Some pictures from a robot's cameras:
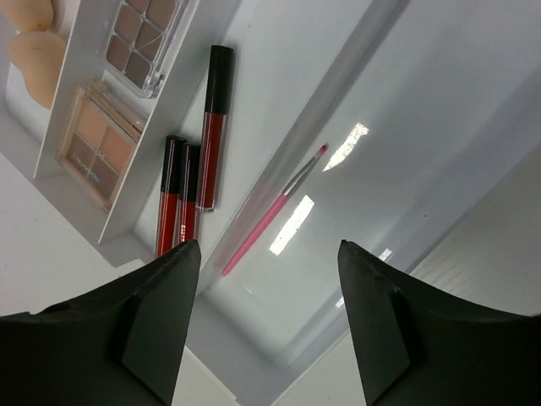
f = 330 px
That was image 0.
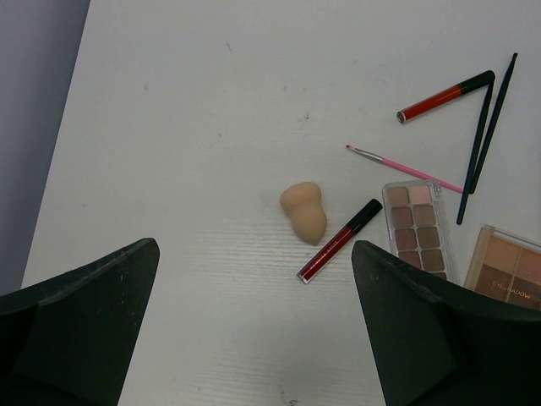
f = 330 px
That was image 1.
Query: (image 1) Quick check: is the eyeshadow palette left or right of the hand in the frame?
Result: right
